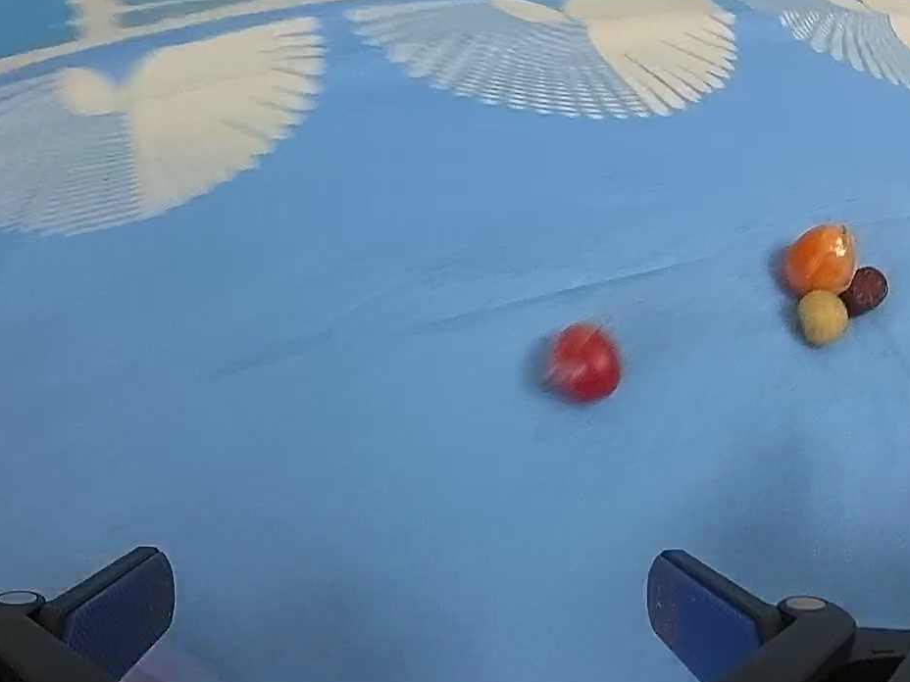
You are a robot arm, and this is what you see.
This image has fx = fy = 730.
Query: Turn the picture a quarter turn counterclockwise: would the orange fruit seen at (820,262) be above or below the red fruit seen at (585,367)?
[1] below
[2] above
Result: 2
Query: In this photo, which edge of the red fruit seen at (585,367) faces toward the orange fruit seen at (820,262): right or left?
[1] right
[2] left
Result: 1
